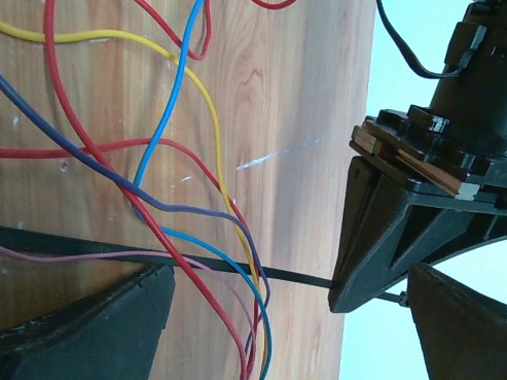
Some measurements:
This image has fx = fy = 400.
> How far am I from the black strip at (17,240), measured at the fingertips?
About 81 mm.
